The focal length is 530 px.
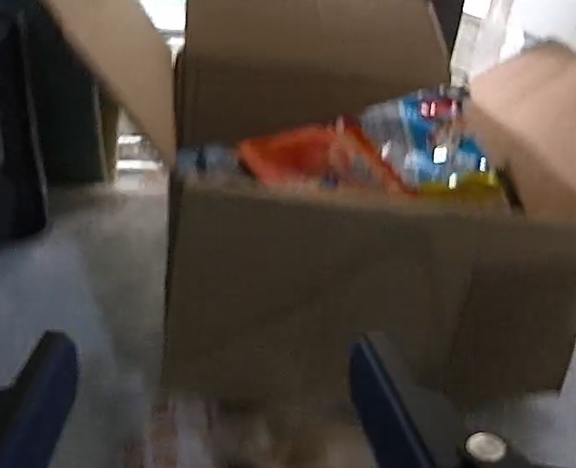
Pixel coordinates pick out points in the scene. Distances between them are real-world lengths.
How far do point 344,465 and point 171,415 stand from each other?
87 millimetres

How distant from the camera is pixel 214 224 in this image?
230 mm

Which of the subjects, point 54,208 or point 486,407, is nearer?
point 486,407

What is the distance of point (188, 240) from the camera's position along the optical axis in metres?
0.228

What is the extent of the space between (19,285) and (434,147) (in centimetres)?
32.0

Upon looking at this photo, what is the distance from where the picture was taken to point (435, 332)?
0.272 m

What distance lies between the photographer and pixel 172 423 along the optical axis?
0.236m

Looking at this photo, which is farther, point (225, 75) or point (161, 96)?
point (225, 75)

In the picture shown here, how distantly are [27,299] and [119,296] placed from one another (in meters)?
0.063

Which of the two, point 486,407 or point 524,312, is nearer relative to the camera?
point 524,312

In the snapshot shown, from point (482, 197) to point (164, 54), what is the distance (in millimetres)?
256

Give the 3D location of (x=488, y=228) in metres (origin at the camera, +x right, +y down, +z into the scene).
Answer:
(0.108, -0.002, 0.265)

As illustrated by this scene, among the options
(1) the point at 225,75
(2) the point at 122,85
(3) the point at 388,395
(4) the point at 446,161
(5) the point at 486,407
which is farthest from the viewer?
(1) the point at 225,75

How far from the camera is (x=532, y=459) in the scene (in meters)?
0.291

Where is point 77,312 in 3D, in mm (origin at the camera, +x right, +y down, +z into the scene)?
(-135, 52, 316)

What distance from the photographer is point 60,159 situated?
41.1cm

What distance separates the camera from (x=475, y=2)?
2.058 metres

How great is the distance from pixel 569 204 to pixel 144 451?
1.014 ft

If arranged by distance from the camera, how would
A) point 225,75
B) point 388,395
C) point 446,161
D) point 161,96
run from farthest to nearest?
point 225,75 → point 446,161 → point 161,96 → point 388,395

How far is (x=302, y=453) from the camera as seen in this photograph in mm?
218

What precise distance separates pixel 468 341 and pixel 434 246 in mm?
64

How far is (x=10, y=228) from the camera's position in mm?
334

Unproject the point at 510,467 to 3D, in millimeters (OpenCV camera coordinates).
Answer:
(37, 37, 73)
